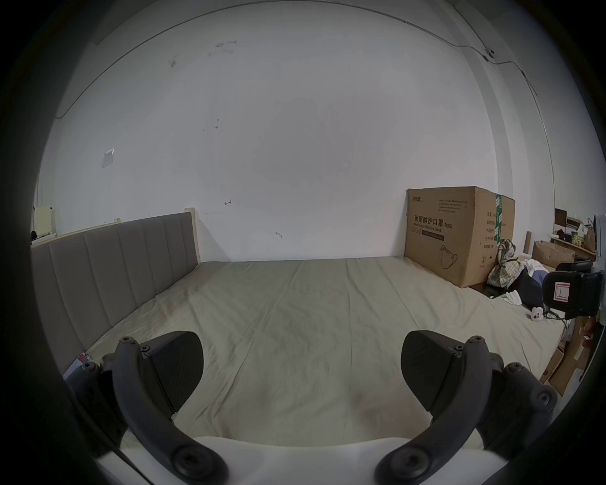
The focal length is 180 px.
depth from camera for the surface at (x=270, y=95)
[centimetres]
95.1 centimetres.

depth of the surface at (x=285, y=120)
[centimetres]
It's roughly 100.5 centimetres from the lens.

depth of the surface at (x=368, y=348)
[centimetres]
40.4 centimetres from the camera.

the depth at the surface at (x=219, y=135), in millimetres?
The surface at (x=219, y=135) sits about 998 millimetres away.

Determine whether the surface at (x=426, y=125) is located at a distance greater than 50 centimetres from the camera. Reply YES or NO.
YES.

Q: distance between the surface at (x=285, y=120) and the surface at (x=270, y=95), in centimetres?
approx 23.9 centimetres

